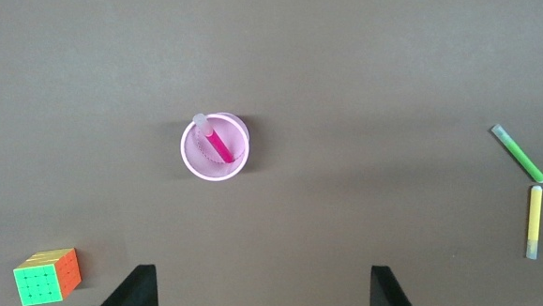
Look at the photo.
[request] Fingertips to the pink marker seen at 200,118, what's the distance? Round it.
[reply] About 33 cm
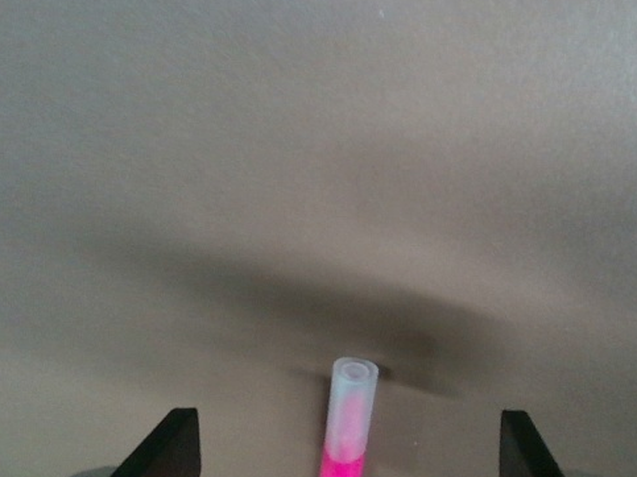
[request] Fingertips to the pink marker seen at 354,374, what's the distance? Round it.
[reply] About 2 cm
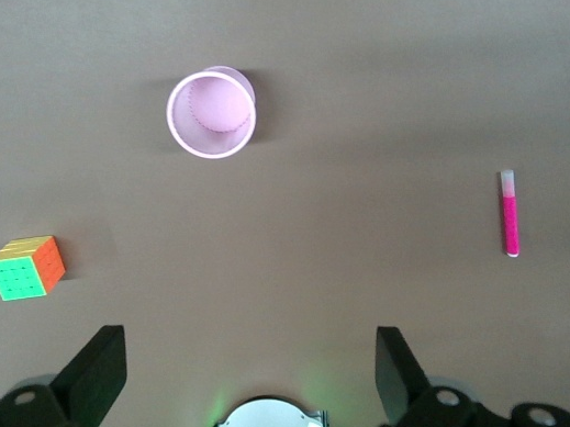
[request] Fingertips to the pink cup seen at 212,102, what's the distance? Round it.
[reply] About 40 cm
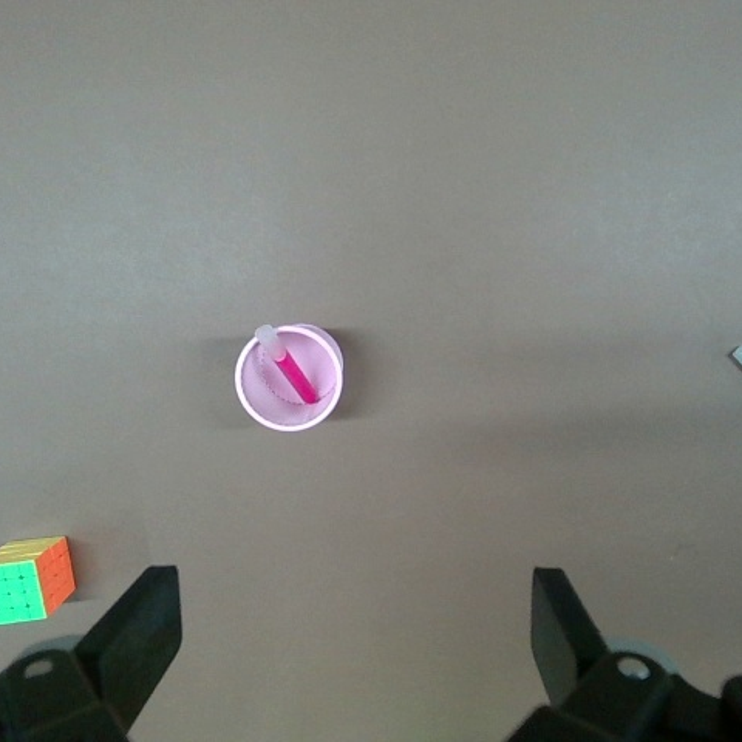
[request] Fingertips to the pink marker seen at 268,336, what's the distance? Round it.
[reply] About 35 cm
